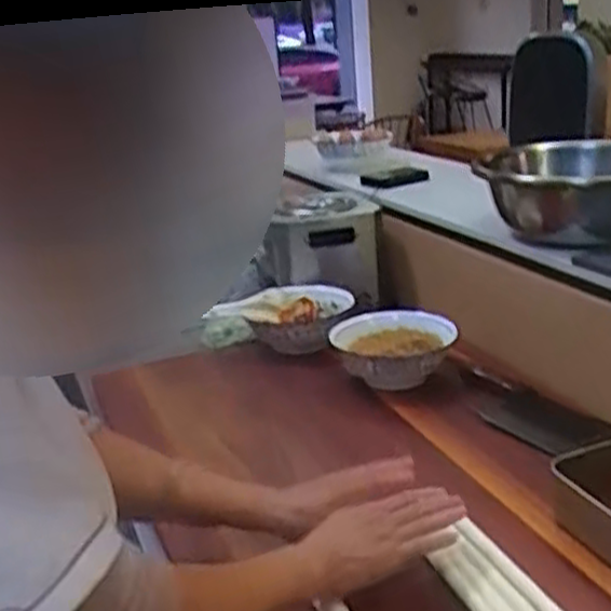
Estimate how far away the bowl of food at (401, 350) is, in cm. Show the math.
Edges: (328, 335), (459, 335)
True span ≈ 20.0 cm
Span in pixels = 459 − 328 = 131 px
Focal length ≈ 830 px
Distance = focal length × true span / span in pixels = 830 × 20.0 / 131 = 126.7 cm
